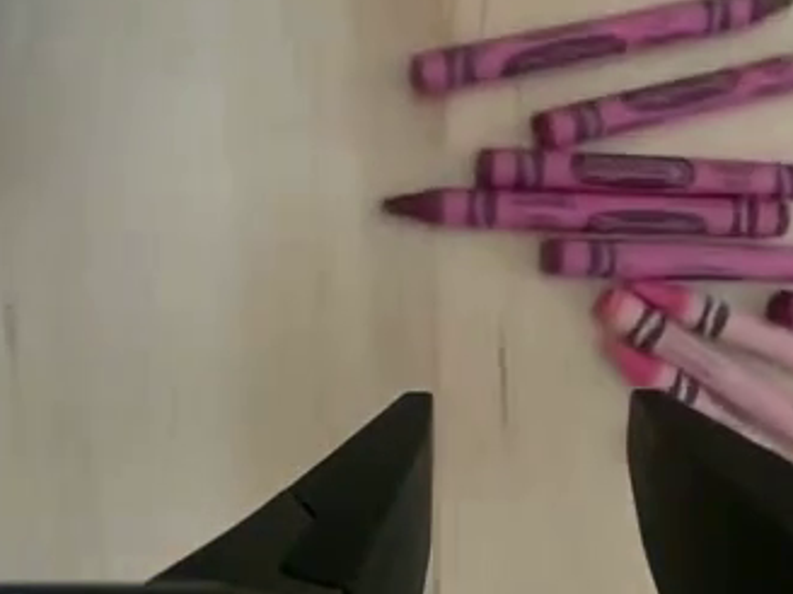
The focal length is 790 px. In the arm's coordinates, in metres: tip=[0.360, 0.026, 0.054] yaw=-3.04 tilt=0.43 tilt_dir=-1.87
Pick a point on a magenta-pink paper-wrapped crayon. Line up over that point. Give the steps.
Magenta-pink paper-wrapped crayon: at (511, 170)
Where the gripper would land: (465, 380)
Gap right in the picture ~ 0.009 m
Gap up in the picture ~ 0.045 m
Picture right, in the arm's axes = (cos(yaw), sin(yaw)) = (cos(-3.04), sin(-3.04)) = (-0.995, -0.101)
Picture up, in the arm's axes = (-sin(yaw), cos(yaw)) = (0.101, -0.995)
Move = gap right * picture right + gap up * picture up = 0.009 * (-0.995, -0.101) + 0.045 * (0.101, -0.995) = (-0.004, -0.046) m
Target = tip + move = (0.360, 0.026) + (-0.004, -0.046) = (0.356, -0.020) m
Distance to move = sqrt((-0.004)**2 + (-0.046)**2) = 0.046 m
Already lined up (within 0.02 m)? 0.046 >= 0.02, so no
